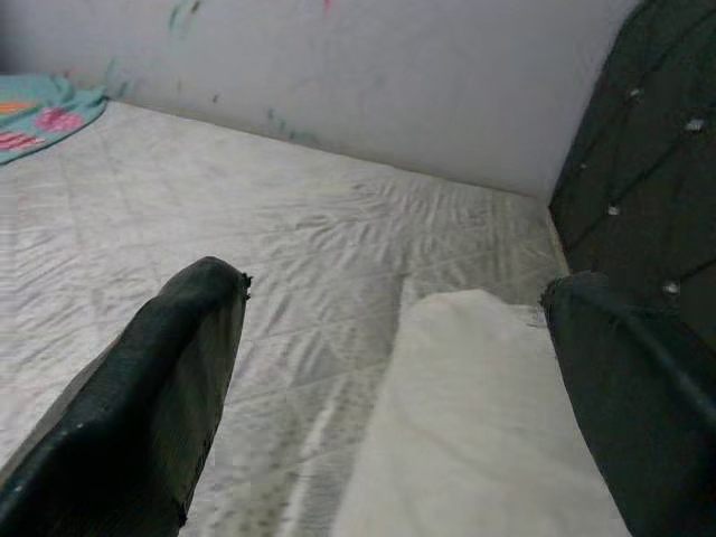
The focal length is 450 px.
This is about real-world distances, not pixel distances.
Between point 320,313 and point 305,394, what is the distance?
0.156m

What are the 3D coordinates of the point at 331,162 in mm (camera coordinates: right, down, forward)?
(-73, -268, 1208)

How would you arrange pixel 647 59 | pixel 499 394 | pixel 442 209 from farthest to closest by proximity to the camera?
pixel 442 209 > pixel 647 59 > pixel 499 394

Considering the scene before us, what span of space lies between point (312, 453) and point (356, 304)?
27.2 cm

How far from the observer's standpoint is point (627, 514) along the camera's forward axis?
0.243 ft

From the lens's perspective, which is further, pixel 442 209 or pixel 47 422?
pixel 442 209

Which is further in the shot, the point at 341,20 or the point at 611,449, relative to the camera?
the point at 341,20

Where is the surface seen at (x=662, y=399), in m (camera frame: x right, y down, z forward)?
(0.043, 0.019, 0.065)

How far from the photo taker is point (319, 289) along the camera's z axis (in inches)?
29.61

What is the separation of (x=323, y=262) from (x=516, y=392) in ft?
1.531

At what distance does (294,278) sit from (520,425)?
471 millimetres

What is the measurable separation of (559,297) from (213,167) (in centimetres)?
109.1

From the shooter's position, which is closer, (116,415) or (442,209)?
(116,415)

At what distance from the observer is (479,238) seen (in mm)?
964

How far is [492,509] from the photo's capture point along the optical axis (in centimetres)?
31.8

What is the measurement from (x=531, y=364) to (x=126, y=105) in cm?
139.0

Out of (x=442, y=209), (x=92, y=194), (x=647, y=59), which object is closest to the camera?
(x=647, y=59)

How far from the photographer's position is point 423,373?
481 millimetres

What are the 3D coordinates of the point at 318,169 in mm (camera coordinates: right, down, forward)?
(-104, -240, 1162)

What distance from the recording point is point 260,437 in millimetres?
512

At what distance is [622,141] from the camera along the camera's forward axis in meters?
0.804

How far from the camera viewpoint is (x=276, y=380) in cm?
58.2

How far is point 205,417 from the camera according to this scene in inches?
3.09
